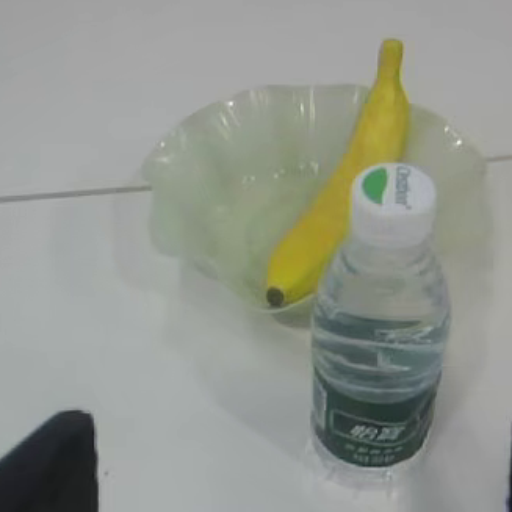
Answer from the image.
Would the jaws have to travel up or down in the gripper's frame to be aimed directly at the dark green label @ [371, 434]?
down
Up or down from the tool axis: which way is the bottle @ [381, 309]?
down
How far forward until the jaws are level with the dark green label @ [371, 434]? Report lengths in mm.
195 mm
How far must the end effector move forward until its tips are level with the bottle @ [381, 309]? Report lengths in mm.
175 mm
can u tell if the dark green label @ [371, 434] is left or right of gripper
right
